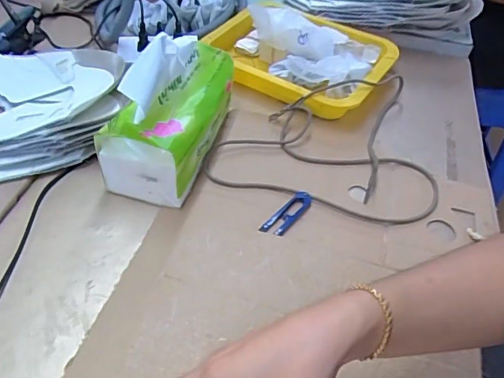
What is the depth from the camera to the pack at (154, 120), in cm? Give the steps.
Opposite edges: (201, 41), (126, 197)
Actual size across the line of sight ≈ 19.7 cm
Size in pixels = √((201 − 126)² + (197 − 41)²) = 173 px
Focal length ≈ 450 px
Distance from the camera = focal length × actual size / size in pixels = 450 × 19.7 / 173 = 51.2 cm
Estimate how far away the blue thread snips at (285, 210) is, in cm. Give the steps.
Opposite edges: (305, 192), (264, 232)
Actual size across the line of sight ≈ 6.4 cm
Size in pixels = √((305 − 264)² + (232 − 192)²) = 57 px
Distance from the camera = focal length × actual size / size in pixels = 450 × 6.4 / 57 = 50.5 cm
